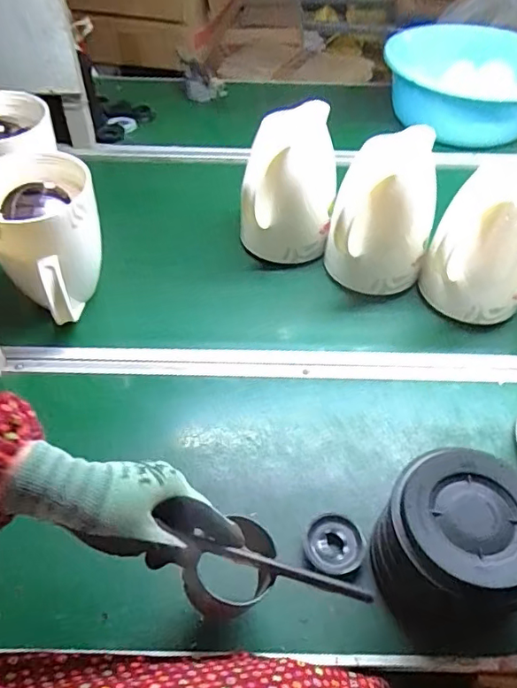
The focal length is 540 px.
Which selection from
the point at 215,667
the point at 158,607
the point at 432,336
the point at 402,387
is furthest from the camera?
the point at 432,336

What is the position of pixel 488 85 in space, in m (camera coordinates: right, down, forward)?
(0.535, -0.603, 1.252)

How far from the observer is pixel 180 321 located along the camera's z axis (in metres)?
0.805

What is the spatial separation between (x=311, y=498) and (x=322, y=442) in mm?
78

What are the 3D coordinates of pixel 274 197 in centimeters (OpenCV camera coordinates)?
(2.4, -21.2, 77.6)

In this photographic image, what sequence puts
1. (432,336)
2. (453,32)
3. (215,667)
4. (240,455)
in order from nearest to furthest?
(215,667) → (240,455) → (432,336) → (453,32)

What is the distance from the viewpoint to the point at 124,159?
3.359 feet

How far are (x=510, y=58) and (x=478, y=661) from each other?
1234 millimetres

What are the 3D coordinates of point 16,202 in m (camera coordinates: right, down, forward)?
(-0.304, -0.177, 0.675)

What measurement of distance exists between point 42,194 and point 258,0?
3.418 ft

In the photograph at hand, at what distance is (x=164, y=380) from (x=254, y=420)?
0.138m

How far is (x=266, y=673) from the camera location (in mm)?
428

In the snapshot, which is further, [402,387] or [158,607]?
[402,387]

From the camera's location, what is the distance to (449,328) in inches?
32.88

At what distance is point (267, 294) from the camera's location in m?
0.837

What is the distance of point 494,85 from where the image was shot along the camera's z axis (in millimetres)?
1254

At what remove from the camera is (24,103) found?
2.435 feet

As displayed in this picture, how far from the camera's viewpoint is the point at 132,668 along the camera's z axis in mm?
434

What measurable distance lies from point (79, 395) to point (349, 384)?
363 millimetres

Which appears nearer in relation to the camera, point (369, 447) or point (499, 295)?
point (369, 447)

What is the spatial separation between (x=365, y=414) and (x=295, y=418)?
93mm

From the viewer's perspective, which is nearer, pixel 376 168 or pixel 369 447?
pixel 369 447

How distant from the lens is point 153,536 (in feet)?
1.347
